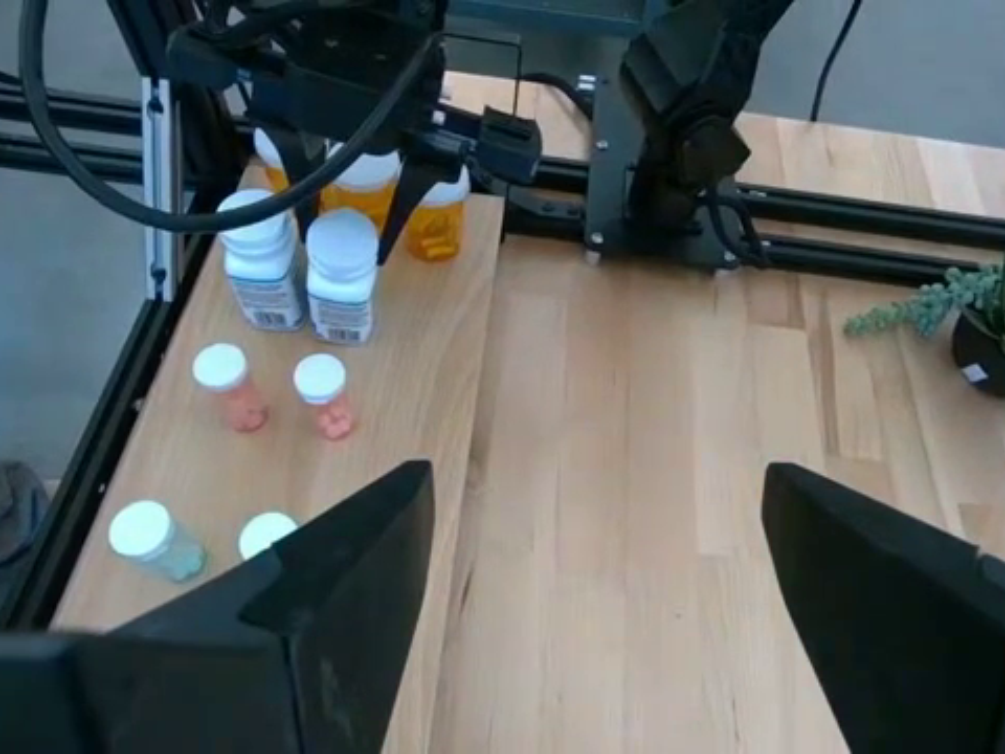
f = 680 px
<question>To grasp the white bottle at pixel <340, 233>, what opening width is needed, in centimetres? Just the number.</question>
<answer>3.7</answer>
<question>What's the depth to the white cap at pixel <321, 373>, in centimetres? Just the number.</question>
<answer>35.7</answer>
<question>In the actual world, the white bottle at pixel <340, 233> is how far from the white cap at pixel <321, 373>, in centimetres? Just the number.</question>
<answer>7.9</answer>
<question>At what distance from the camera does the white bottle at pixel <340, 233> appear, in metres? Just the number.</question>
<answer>0.372</answer>
